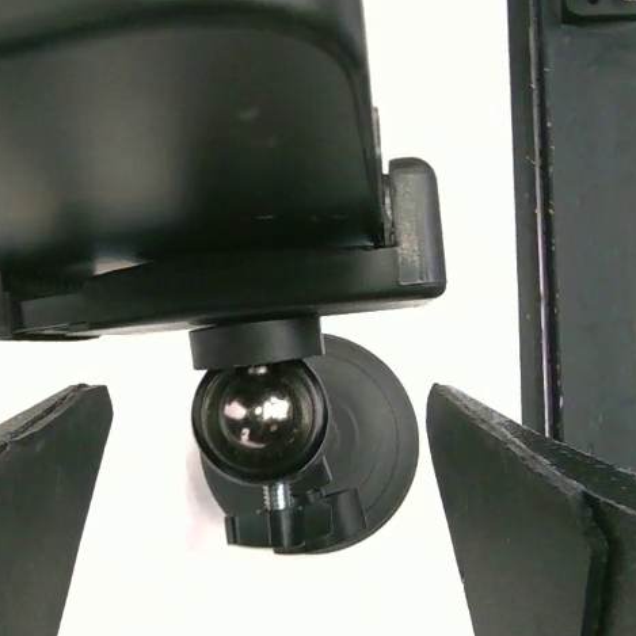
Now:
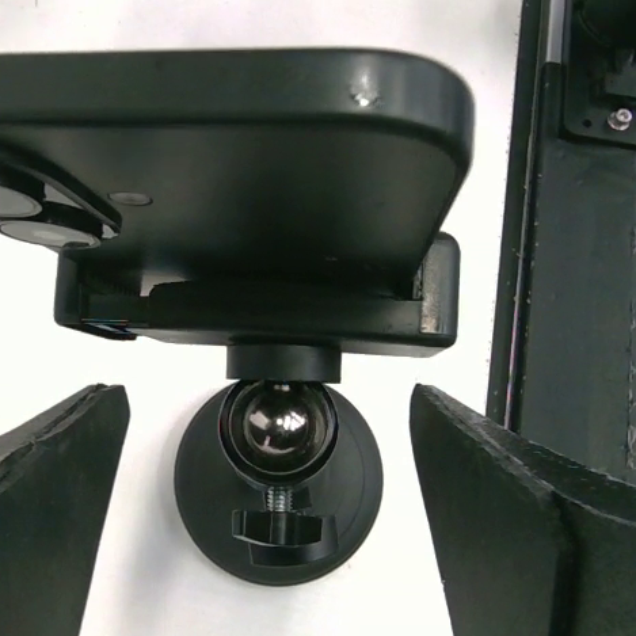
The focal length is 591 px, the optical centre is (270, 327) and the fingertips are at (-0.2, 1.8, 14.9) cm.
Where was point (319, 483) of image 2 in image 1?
[346, 451]
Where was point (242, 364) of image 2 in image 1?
[205, 352]
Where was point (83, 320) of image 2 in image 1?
[19, 332]
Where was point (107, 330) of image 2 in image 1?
[59, 334]
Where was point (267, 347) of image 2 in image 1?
[230, 329]
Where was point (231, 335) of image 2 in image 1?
[189, 322]
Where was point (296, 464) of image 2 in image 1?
[285, 456]
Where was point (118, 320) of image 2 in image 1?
[59, 325]
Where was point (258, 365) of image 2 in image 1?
[222, 351]
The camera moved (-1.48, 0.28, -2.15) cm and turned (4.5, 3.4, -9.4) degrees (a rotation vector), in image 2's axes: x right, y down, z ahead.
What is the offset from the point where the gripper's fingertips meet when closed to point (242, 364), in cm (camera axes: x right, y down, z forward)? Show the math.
In image 1: (205, 352)
Lens distortion: small
Without the rotation = (205, 352) rotated by (-4.5, -3.4, 9.4) degrees = (162, 385)
Disparity in x = 162 - 242 = -80 px
Pixels from centre = 162 - 270 = -108 px
Depth = (focal length * move right - pixels from centre * move ahead) / disparity = (591 * (-1.48) - (-108) * (-2.15)) / (-80) = (-874.68 - 232.2) / (-80) = -1106.88 / (-80) = 13.8 cm
Right of the camera = (x - centre x) * depth / focal length = (242 - 270) * 13.8 / 591 = -0.7 cm
Down from the camera = (y - centre y) * depth / focal length = (364 - 327) * 13.8 / 591 = 0.9 cm
Offset = (right, down, depth) - fingertips = (-0.7, 0.9, 13.8) - (-0.2, 1.8, 14.9) = (-0.5, -0.9, -1.1) cm
Between the fingers? maybe
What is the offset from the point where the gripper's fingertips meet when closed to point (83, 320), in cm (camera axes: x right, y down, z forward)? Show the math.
In image 1: (19, 332)
Lens distortion: small
Without the rotation = (19, 332) rotated by (-4.5, -3.4, 9.4) degrees = (-25, 334)
Disparity in x = -25 - 83 = -108 px
Pixels from centre = -25 - 270 = -295 px
Depth = (focal length * move right - pixels from centre * move ahead) / disparity = (591 * (-1.48) - (-295) * (-2.15)) / (-108) = (-874.68 - 634.25) / (-108) = -1508.93 / (-108) = 14.0 cm
Right of the camera = (x - centre x) * depth / focal length = (83 - 270) * 14.0 / 591 = -4.4 cm
Down from the camera = (y - centre y) * depth / focal length = (320 - 327) * 14.0 / 591 = -0.2 cm
Offset = (right, down, depth) - fingertips = (-4.4, -0.2, 14.0) - (-0.2, 1.8, 14.9) = (-4.2, -2.0, -0.9) cm
Between the fingers? no
